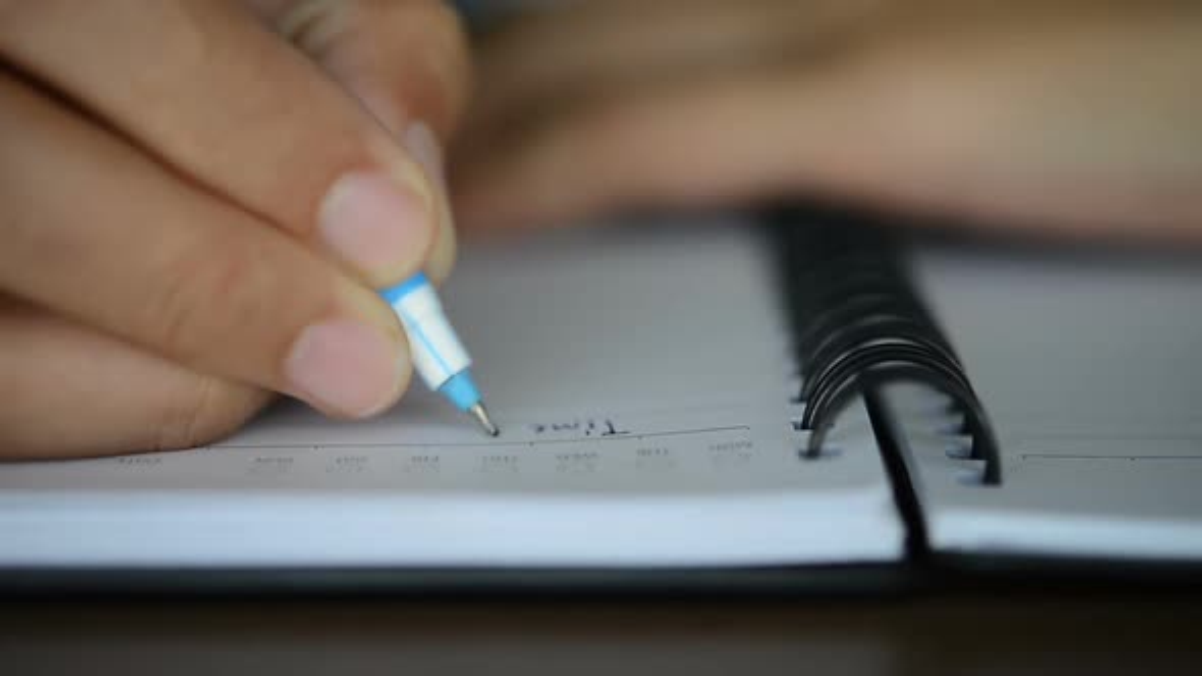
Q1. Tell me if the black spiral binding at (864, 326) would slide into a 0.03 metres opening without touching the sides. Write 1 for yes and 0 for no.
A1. 1

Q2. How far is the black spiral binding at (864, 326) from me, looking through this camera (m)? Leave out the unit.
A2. 0.243

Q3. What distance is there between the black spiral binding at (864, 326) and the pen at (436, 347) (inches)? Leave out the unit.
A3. 2.3

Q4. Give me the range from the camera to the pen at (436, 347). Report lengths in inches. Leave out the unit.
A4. 9.2

